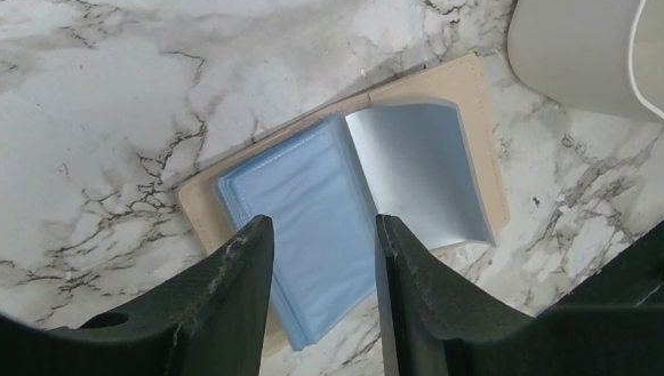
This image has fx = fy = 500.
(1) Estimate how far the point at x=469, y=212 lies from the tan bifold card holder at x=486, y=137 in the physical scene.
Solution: The distance is about 5.2 cm.
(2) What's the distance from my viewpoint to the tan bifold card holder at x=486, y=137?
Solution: The tan bifold card holder at x=486, y=137 sits about 28.0 cm away.
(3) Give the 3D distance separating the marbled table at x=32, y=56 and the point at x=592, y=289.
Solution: ~40.5 cm
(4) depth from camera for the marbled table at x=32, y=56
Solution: It's about 17.8 cm away.
